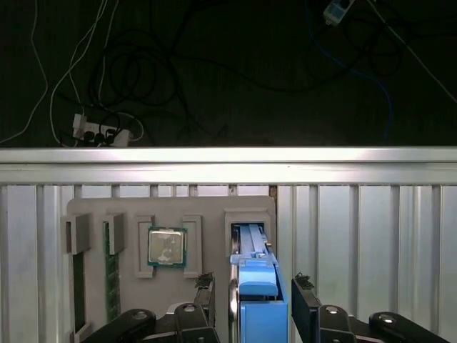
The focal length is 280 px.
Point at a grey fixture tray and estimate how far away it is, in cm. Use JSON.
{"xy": [214, 207], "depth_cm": 27.5}
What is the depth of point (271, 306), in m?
0.123
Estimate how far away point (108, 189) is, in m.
0.285
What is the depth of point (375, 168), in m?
0.276
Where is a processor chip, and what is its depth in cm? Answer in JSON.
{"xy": [166, 246], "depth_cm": 26.5}
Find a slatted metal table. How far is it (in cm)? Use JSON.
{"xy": [371, 236], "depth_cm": 27.8}
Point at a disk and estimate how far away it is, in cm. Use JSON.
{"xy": [257, 314], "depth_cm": 12.3}
